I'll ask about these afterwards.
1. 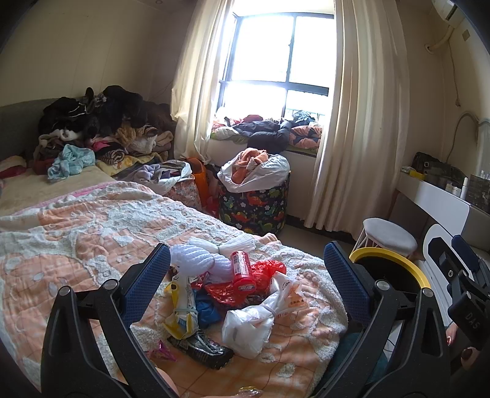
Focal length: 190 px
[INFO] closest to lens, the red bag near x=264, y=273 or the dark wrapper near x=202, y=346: The dark wrapper
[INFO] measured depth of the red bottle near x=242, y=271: 277 millimetres
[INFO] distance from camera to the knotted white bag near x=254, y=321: 179 millimetres
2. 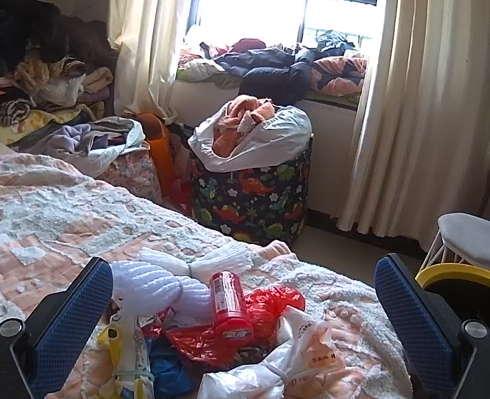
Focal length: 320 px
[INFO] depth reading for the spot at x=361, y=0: 1799 millimetres
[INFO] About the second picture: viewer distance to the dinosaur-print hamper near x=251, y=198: 1266 millimetres
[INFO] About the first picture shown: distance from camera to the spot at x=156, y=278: 87 millimetres
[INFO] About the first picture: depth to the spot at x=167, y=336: 185 millimetres
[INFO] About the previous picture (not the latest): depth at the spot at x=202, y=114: 1614 millimetres
